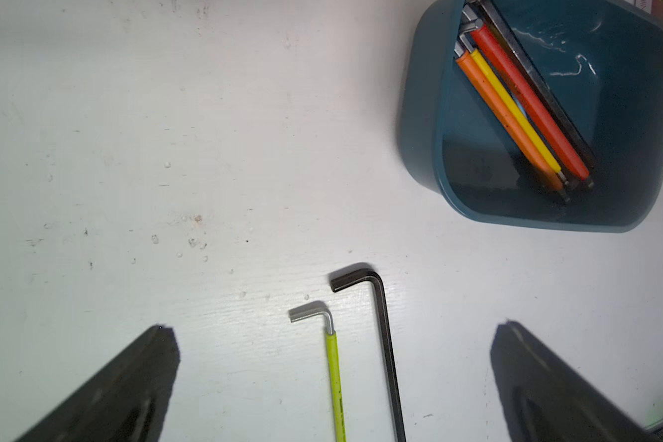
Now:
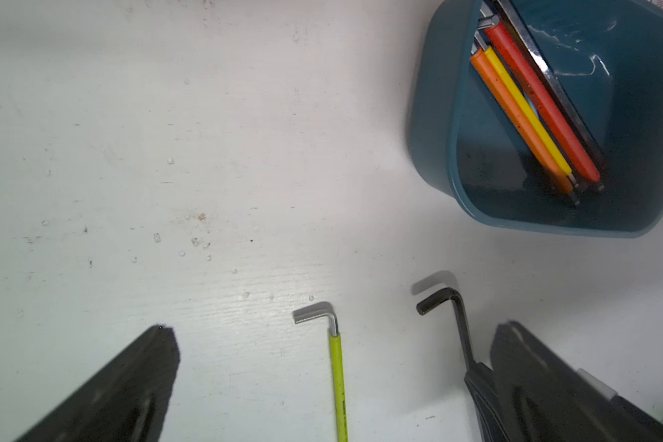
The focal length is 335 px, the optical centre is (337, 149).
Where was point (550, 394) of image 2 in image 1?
on the gripper
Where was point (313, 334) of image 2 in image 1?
[309, 332]
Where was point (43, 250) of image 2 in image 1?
[44, 252]
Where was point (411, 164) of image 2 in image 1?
[402, 164]
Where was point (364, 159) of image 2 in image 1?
[355, 160]
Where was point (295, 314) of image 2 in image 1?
[291, 313]
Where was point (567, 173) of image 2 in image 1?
[556, 171]
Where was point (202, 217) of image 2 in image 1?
[199, 218]
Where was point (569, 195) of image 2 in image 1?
[559, 193]
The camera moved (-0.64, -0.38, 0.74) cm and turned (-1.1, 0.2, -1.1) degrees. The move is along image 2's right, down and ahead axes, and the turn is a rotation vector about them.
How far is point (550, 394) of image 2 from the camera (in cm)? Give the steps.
In image 1: it moves with the camera, so can't triangulate
Depth by eye ~ 7.2 cm
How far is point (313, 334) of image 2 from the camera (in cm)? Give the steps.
In image 1: (309, 332)
Lens distortion: small, but non-square pixels can throw off triangulation
Depth by eye ~ 25.2 cm
